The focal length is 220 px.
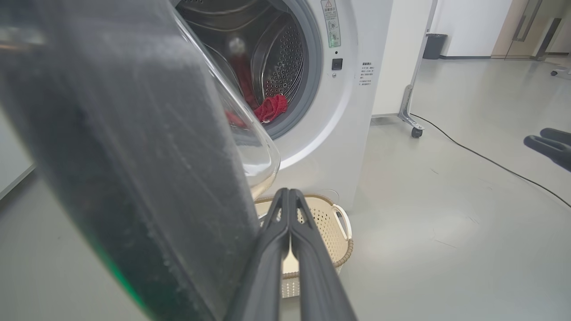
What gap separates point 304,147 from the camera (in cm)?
54.3

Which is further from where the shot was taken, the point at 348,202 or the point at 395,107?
the point at 395,107

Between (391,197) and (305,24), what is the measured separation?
69.4cm

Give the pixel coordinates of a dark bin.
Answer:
(433, 46)

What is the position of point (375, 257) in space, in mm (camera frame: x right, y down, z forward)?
(265, 258, 638)

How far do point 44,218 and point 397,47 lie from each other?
57.21 inches

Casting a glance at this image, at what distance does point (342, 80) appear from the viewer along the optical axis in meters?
0.461

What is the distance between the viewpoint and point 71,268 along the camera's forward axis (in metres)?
0.472

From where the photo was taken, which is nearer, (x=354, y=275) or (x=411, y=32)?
(x=354, y=275)

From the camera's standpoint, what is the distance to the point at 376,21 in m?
0.388

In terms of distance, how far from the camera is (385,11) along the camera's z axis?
0.377 metres

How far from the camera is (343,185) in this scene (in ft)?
2.129

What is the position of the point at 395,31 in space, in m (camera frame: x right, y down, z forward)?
(0.491, -0.630, 0.960)

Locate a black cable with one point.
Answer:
(492, 161)

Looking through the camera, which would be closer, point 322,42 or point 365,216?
point 322,42

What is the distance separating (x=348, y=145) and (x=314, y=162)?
95 mm

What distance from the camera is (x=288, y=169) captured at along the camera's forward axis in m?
0.574

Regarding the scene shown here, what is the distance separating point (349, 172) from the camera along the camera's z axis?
24.29 inches

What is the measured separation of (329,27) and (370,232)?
594 mm
